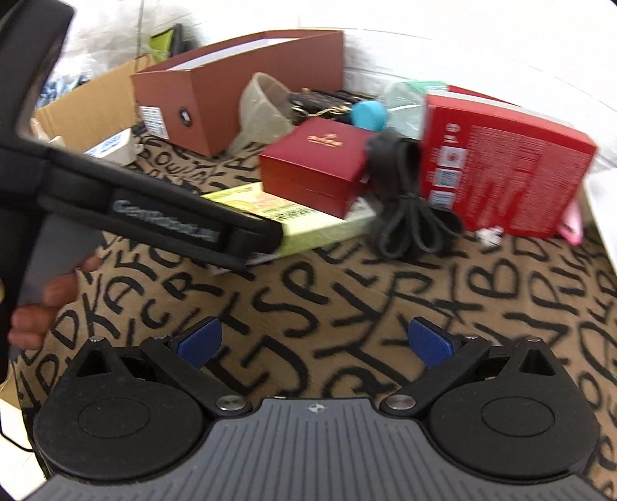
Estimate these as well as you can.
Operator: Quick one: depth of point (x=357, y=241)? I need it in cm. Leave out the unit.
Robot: 20.2
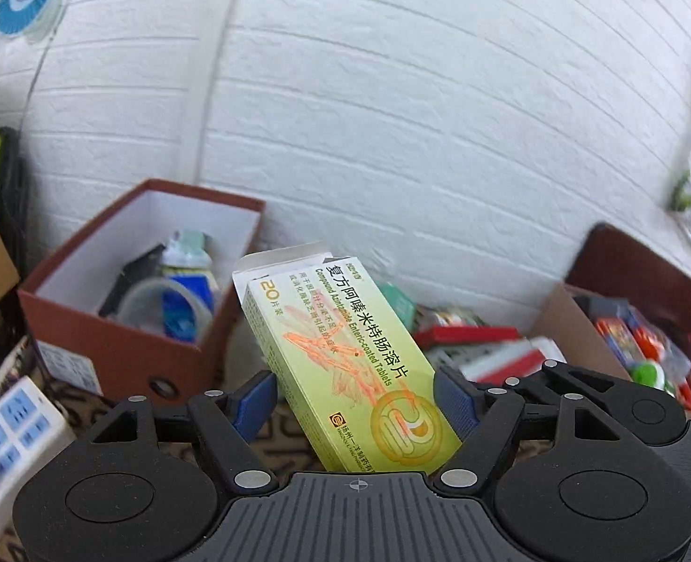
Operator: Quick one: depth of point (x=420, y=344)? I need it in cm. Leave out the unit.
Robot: 37.4
